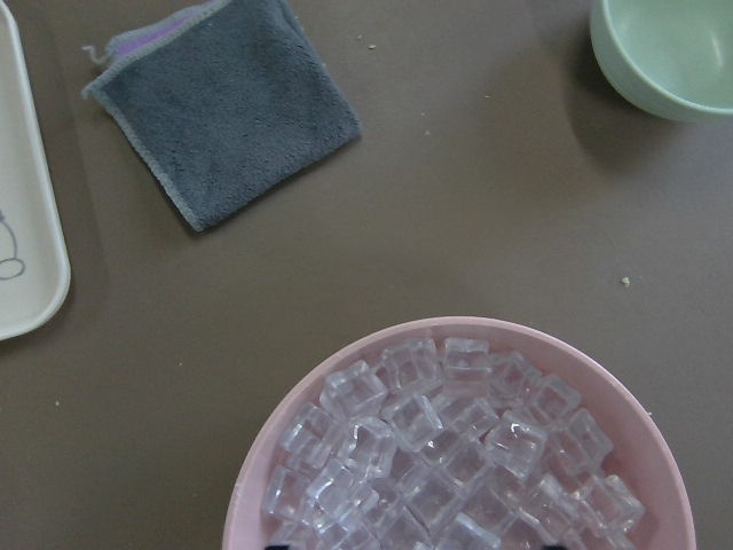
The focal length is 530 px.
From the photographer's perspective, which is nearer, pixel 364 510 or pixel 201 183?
pixel 364 510

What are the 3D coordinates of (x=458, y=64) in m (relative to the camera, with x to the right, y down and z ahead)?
(0.059, -0.136, 0.346)

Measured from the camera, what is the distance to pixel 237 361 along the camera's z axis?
0.321 meters

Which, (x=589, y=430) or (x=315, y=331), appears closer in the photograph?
(x=589, y=430)

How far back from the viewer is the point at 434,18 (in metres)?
0.349

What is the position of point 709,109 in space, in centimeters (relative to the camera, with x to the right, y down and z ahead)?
(18.6, -8.9, 28.7)

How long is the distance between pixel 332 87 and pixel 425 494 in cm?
23.8

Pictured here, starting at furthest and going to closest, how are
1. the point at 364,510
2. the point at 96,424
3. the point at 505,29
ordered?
the point at 505,29
the point at 96,424
the point at 364,510

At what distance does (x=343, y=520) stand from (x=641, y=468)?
14.1 cm

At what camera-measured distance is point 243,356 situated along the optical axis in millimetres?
321

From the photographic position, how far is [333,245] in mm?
331

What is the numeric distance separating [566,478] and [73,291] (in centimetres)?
29.7

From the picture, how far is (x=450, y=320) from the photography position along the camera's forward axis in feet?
0.755

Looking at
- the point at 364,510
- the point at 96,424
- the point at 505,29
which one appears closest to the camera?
the point at 364,510

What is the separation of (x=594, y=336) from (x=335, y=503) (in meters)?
0.191

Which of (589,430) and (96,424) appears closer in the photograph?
(589,430)

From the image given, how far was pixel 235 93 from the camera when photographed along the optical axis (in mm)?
327

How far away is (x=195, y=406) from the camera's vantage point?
317 millimetres

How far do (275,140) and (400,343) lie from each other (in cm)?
15.3

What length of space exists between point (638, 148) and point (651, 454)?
0.667 feet

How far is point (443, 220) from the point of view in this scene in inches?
13.19

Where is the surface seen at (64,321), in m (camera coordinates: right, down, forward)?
(-0.183, 0.029, 0.318)

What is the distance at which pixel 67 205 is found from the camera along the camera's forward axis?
0.325 meters
